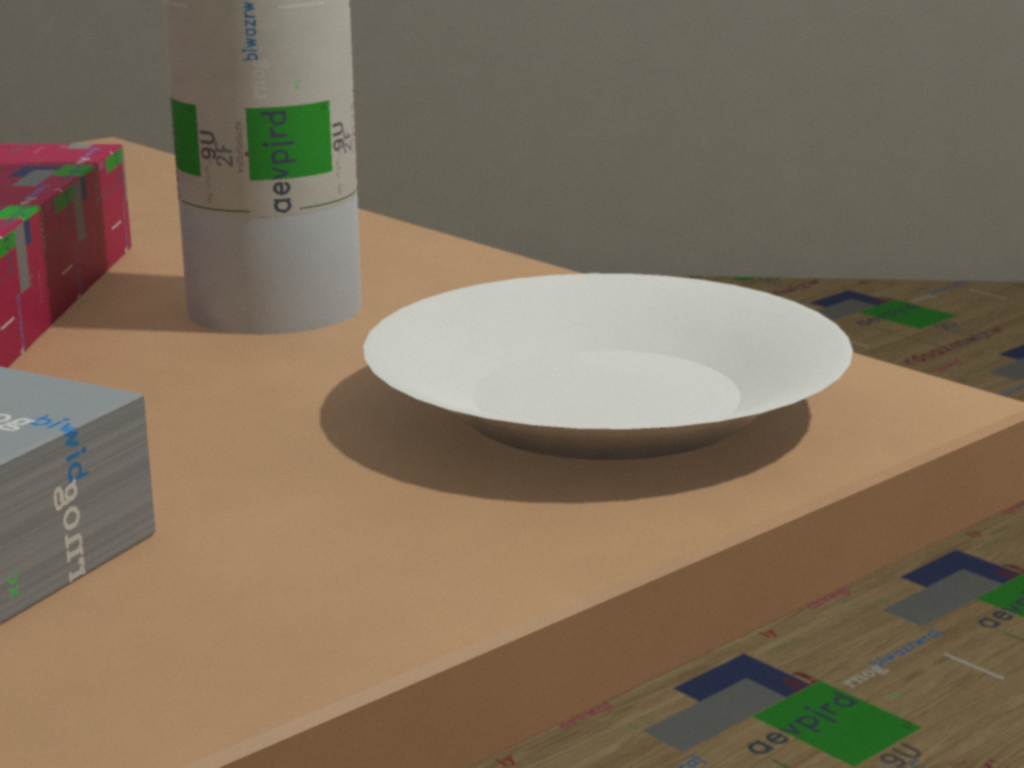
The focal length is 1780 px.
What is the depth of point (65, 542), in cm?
41.0
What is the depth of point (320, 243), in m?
0.586
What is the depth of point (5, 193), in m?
0.603
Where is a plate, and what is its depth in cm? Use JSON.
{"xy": [607, 360], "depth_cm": 54.8}
